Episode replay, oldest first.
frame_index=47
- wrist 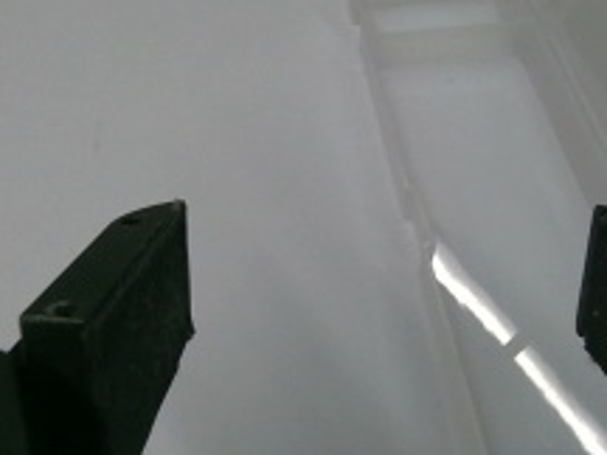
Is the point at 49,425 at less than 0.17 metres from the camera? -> yes
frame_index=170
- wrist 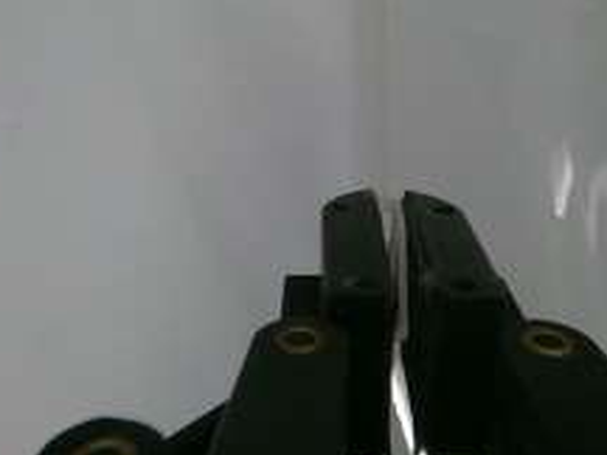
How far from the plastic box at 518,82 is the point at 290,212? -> 0.070 metres
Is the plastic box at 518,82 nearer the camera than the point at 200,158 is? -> yes
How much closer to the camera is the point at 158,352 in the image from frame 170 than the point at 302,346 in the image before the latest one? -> 0.038 metres
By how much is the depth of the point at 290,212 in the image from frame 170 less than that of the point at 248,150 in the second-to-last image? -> 0.059 metres
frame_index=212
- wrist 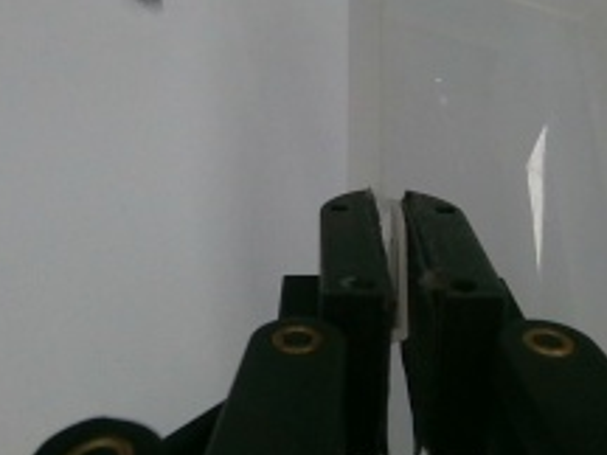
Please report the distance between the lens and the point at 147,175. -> 0.164 metres
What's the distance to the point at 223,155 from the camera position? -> 0.168 metres
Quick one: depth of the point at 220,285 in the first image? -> 0.204 metres
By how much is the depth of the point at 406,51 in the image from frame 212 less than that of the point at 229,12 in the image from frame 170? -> 0.065 metres
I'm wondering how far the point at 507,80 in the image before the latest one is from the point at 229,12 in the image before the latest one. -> 0.097 metres
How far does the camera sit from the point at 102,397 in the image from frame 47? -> 0.072 metres
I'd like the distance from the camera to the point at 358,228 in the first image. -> 0.214 metres
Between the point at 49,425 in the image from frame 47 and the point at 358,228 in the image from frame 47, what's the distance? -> 0.150 metres
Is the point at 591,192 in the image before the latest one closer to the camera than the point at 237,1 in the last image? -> yes
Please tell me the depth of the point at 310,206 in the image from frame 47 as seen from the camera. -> 0.219 metres
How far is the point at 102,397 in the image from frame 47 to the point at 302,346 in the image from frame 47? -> 0.124 metres
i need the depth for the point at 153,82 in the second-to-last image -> 0.185 metres
